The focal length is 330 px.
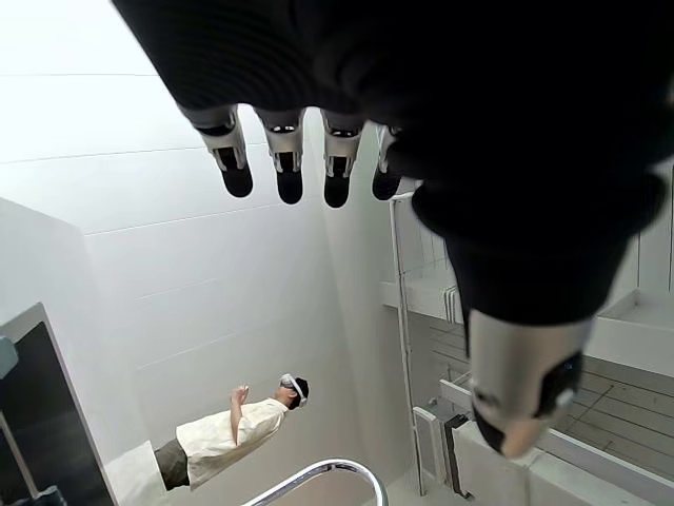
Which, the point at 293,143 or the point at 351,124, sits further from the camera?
the point at 293,143

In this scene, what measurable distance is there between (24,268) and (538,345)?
48.2 centimetres

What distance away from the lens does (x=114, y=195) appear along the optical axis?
211.9 centimetres

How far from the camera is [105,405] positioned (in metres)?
0.587

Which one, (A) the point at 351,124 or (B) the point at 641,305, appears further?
(B) the point at 641,305

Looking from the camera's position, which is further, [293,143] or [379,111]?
[293,143]

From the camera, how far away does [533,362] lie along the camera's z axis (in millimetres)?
70

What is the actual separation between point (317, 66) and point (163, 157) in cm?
253.8

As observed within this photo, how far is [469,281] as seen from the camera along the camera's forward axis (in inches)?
2.69

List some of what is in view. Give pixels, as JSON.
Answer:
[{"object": "person", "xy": [226, 432]}]

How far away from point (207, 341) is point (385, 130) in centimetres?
258.2

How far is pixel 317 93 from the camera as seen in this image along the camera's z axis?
0.085m

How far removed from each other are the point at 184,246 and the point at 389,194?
2401 millimetres

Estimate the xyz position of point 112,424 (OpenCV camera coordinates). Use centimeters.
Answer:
(-41.4, 27.6, 59.6)

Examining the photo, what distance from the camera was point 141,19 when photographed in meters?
0.065

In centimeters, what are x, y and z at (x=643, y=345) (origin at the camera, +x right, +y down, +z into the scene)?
(130.2, 31.4, 139.1)

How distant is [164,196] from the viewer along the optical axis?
87.45 inches

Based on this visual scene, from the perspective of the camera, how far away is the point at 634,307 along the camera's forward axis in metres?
1.638
